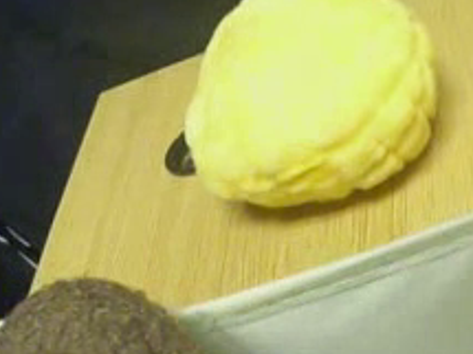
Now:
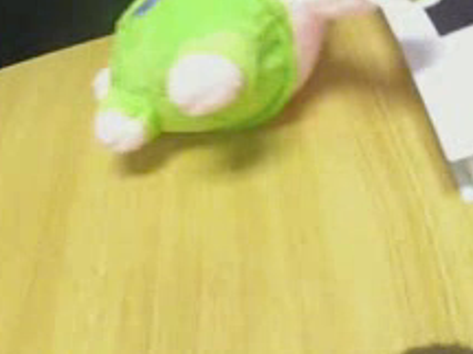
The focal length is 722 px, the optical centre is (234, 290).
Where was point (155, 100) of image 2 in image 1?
out of view
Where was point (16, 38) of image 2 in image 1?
out of view
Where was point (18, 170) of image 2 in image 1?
out of view
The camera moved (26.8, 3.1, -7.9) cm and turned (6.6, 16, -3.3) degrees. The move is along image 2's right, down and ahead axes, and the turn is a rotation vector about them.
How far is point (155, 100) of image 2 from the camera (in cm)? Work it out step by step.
Match in image 1: out of view, so can't triangulate
Depth by eye ≈ 42.5 cm
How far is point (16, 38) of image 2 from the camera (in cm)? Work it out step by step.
Match in image 1: out of view, so can't triangulate
Depth by eye ≈ 70.8 cm
